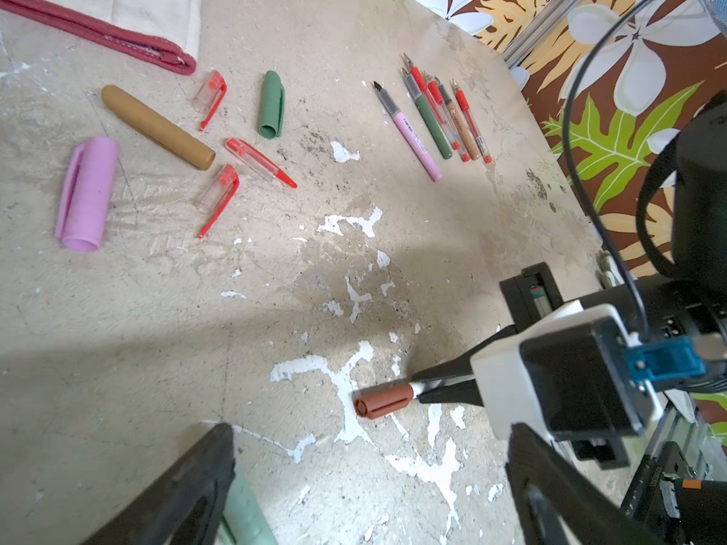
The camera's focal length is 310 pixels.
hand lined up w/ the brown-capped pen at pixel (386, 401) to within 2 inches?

No.

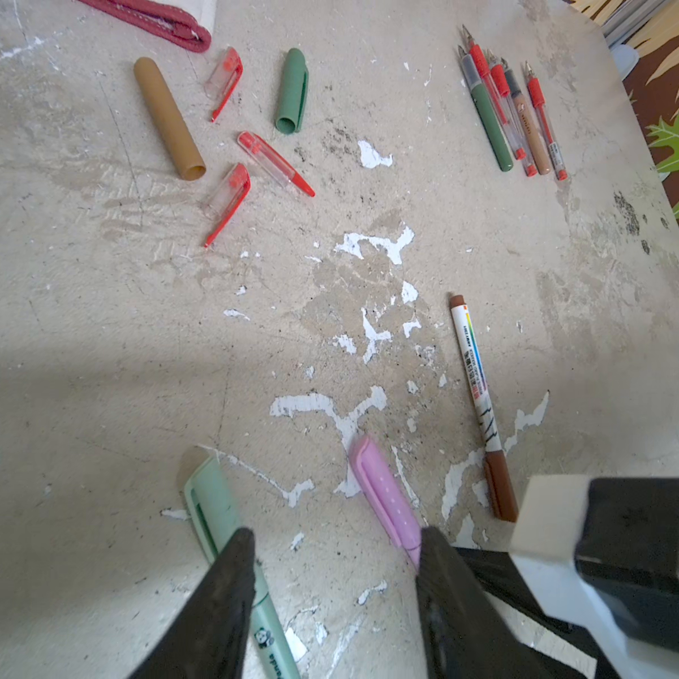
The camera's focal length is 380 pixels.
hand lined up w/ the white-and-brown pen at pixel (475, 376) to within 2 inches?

No.

